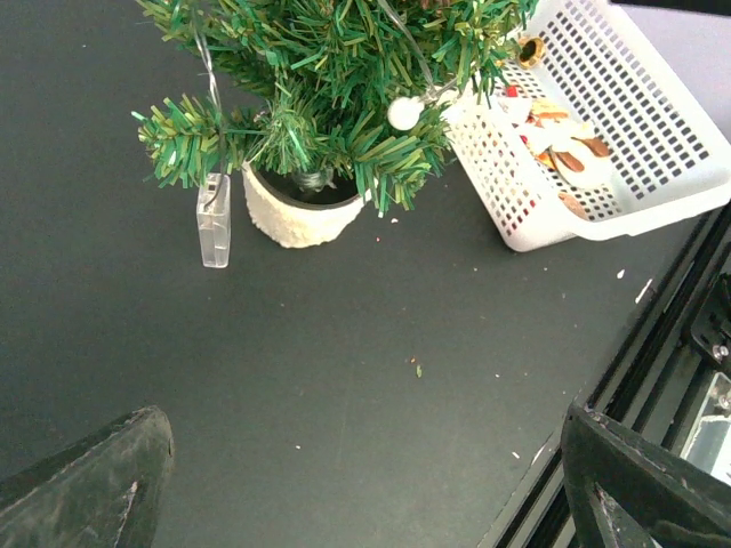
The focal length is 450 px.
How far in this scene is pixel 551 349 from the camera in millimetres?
399

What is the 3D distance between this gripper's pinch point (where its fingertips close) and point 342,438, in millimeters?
235

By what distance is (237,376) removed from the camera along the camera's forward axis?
1.028 feet

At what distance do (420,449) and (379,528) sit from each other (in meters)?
0.060

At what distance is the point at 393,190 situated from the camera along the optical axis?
0.778ft

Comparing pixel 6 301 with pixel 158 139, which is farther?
pixel 6 301

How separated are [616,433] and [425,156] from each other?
0.576 feet

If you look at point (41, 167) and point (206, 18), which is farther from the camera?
point (41, 167)

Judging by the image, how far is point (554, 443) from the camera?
0.363 m

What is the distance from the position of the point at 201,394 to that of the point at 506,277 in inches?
11.04

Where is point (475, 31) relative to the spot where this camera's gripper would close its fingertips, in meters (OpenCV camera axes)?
(0.039, -0.123, 0.067)

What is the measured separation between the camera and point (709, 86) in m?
0.657

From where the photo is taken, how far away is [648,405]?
1.326 ft

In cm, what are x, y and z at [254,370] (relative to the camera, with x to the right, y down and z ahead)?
(-8.0, 6.6, 31.8)

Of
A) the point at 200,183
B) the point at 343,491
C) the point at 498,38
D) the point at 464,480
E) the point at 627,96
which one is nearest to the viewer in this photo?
the point at 498,38

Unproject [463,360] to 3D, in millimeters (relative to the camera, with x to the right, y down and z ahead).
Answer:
(79, 68, 369)

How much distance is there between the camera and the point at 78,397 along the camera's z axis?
11.02 inches

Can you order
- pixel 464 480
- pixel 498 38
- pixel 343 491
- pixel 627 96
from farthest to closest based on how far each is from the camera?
pixel 627 96, pixel 464 480, pixel 343 491, pixel 498 38

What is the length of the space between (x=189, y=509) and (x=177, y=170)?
0.203m

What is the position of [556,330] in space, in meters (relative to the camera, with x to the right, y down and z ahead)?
(0.175, 0.049, 0.410)

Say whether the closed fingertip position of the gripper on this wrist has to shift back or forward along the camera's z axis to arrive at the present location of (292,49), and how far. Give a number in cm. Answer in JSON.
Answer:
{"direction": "forward", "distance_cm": 9.7}

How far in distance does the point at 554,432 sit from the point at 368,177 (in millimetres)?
271

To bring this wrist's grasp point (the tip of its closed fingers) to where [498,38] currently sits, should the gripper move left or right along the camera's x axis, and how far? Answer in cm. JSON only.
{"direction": "right", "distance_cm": 5.0}

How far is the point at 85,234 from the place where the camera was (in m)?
0.324

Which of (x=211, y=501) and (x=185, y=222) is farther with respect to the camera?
(x=185, y=222)

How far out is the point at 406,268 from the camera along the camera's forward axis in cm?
39.1

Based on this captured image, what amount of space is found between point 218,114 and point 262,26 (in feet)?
0.152
